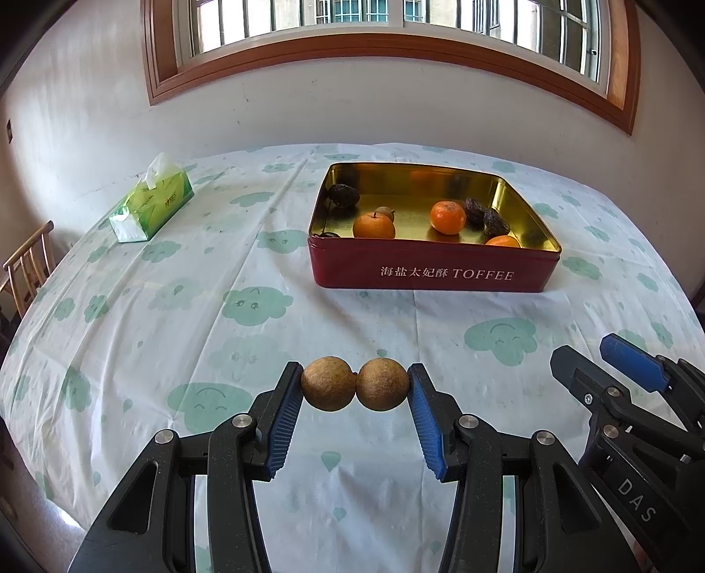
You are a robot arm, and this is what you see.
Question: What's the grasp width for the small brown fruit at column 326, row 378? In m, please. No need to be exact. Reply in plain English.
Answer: The small brown fruit at column 326, row 378 is roughly 0.02 m across.

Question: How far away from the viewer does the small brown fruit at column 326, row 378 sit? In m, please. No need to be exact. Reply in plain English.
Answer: From the lens, the small brown fruit at column 326, row 378 is about 0.10 m away.

